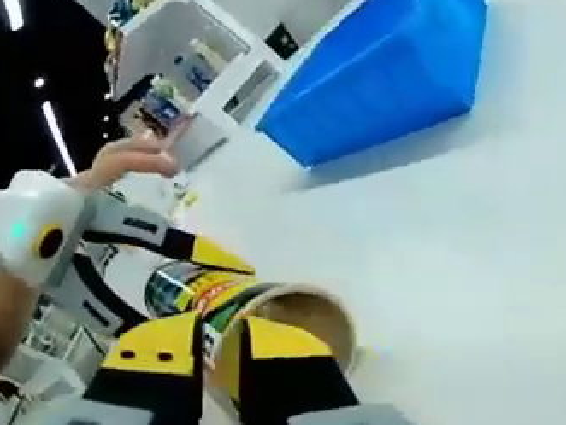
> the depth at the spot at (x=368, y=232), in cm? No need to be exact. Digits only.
23
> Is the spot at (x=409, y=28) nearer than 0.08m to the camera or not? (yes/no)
No.
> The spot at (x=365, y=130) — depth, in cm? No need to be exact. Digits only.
29
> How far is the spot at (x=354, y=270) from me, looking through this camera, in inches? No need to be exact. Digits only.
8
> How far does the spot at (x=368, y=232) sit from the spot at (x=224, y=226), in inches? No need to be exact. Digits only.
12
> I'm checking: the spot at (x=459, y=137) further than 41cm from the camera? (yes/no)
No.
